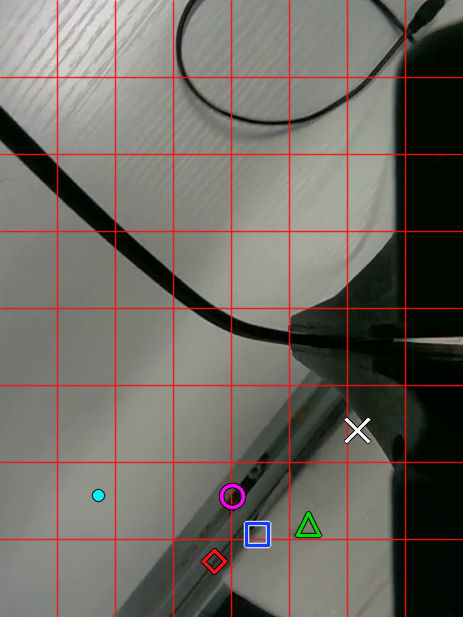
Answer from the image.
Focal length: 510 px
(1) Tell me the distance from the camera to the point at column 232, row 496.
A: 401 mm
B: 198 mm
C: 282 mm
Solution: C
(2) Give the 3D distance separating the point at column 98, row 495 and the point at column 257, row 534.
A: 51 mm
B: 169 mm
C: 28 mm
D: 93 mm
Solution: D
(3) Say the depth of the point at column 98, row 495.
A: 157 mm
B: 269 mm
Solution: B
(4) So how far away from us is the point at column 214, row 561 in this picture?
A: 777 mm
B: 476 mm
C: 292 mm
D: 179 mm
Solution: C
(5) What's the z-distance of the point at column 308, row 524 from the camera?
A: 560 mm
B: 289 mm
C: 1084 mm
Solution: B
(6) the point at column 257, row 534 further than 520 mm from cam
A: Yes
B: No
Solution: B
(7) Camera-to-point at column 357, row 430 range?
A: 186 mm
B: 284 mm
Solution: B
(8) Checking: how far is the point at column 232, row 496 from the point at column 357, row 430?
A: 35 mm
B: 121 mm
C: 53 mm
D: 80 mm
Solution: D
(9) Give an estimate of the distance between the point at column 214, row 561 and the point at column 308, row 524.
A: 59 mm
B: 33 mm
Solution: A
